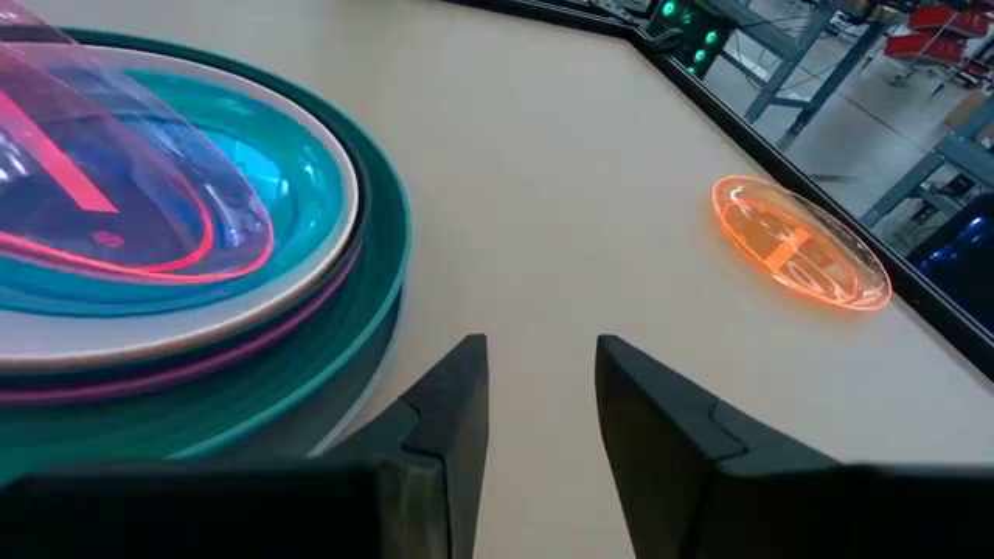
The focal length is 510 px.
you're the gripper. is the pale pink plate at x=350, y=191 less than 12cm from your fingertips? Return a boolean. False
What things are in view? There is a stack of colourful plates, a separate clear dish, a pale tabletop, black gripper fingers and some workshop equipment behind.
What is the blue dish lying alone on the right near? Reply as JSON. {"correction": "the dish lying alone on the right is orange, not blue", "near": "the black edge of the table"}
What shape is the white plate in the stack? Round and shallow
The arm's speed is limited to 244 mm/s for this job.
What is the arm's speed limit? The arm's speed limit is 244 mm/s.
